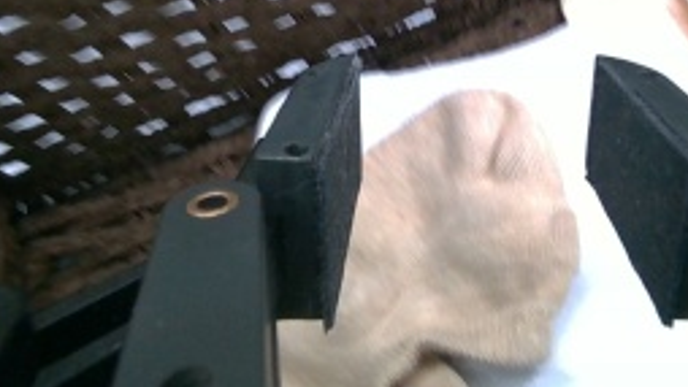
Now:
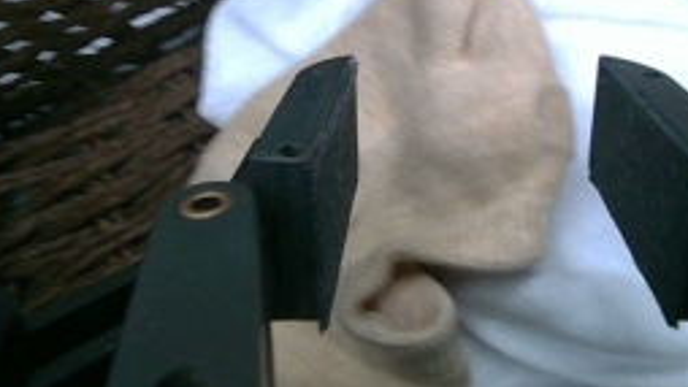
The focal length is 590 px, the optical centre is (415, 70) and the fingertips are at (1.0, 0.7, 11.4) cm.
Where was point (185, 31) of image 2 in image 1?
[232, 120]
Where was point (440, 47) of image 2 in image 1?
[469, 165]
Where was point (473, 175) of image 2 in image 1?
[492, 280]
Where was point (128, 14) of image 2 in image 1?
[184, 99]
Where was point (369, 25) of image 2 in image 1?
[407, 139]
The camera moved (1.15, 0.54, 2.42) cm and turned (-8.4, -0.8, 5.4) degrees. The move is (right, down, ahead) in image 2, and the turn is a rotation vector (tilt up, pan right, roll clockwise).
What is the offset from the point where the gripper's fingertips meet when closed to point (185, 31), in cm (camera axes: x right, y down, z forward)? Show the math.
Same point in image 1: (232, 120)
Lens distortion: small
Without the rotation = (232, 120) rotated by (8.4, 0.8, -5.4) degrees = (243, 50)
Disparity in x = 243 - 185 = 58 px
Pixels from centre = 243 - 415 = -172 px
Depth = (focal length * move right - pixels from centre * move ahead) / disparity = (590 * 1.15 - (-172) * 2.42) / 58 = (678.5 - (-416.24)) / 58 = 1094.74 / 58 = 18.9 cm
Right of the camera = (x - centre x) * depth / focal length = (185 - 415) * 18.9 / 590 = -7.4 cm
Down from the camera = (y - centre y) * depth / focal length = (31 - 70) * 18.9 / 590 = -1.2 cm
From the fingertips = (right, down, depth) - fingertips = (-7.4, -1.2, 18.9) - (1.0, 0.7, 11.4) = (-8.4, -1.9, 7.5) cm
Between the fingers? no
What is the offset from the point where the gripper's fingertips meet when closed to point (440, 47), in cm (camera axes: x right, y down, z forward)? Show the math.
Same point in image 1: (469, 165)
Lens distortion: small
Without the rotation = (469, 165) rotated by (8.4, 0.8, -5.4) degrees = (481, 72)
Disparity in x = 481 - 440 = 41 px
Pixels from centre = 481 - 415 = 66 px
Depth = (focal length * move right - pixels from centre * move ahead) / disparity = (590 * 1.15 - 66 * 2.42) / 41 = (678.5 - 159.72) / 41 = 518.78 / 41 = 12.7 cm
Right of the camera = (x - centre x) * depth / focal length = (440 - 415) * 12.7 / 590 = 0.5 cm
Down from the camera = (y - centre y) * depth / focal length = (47 - 70) * 12.7 / 590 = -0.5 cm
From the fingertips = (right, down, depth) - fingertips = (0.5, -0.5, 12.7) - (1.0, 0.7, 11.4) = (-0.5, -1.2, 1.3) cm
Between the fingers? no
